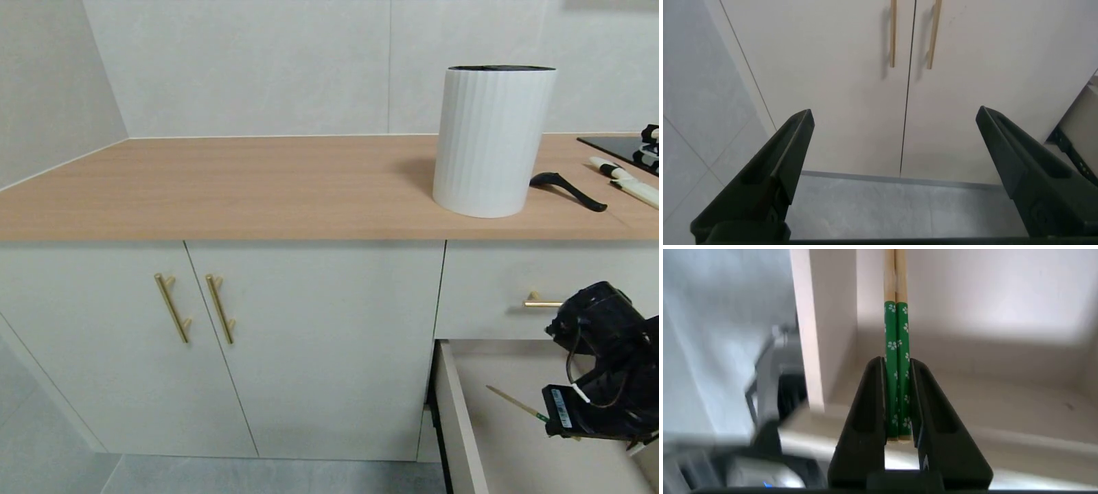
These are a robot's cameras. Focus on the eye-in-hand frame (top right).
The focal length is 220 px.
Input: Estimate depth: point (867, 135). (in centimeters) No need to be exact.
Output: 66 cm
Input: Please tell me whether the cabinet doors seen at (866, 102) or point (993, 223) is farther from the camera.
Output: point (993, 223)
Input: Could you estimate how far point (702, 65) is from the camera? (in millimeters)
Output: 451 mm
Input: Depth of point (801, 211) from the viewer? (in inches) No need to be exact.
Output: 31 in
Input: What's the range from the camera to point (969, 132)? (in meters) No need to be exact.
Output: 0.60 m
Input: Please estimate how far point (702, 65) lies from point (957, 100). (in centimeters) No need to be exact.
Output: 56 cm
